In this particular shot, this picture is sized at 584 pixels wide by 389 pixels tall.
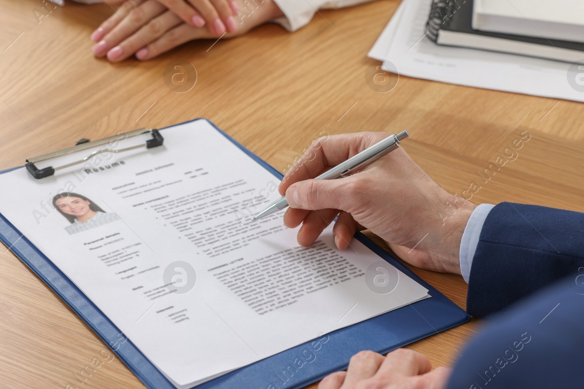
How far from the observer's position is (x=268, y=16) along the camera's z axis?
4.35 feet

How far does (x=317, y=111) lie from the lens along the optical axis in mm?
1110

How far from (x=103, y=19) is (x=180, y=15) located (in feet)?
0.64

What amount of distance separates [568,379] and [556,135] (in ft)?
2.50

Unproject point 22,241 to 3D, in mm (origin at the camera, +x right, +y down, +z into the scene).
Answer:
(-312, 55, 769)

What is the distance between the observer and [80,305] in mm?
701

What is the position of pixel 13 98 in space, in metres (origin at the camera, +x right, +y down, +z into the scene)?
(-0.44, -0.15, 1.05)

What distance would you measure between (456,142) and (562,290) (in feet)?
1.32

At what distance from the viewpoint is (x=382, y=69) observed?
4.01 feet

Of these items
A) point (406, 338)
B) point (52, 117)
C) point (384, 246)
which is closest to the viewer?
point (406, 338)

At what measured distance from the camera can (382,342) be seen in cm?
71

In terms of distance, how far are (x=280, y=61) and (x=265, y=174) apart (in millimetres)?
368

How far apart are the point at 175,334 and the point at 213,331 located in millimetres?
38

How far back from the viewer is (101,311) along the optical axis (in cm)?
70

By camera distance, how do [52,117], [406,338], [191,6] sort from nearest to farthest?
1. [406,338]
2. [52,117]
3. [191,6]

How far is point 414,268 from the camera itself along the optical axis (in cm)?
83

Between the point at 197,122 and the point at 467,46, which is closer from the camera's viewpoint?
the point at 197,122

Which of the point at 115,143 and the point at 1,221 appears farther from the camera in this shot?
the point at 115,143

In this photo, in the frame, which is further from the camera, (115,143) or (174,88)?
(174,88)

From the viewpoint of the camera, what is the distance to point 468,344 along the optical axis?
0.45m

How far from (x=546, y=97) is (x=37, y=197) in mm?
868

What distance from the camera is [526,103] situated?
46.2 inches

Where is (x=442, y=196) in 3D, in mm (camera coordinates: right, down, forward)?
(193, 2, 856)
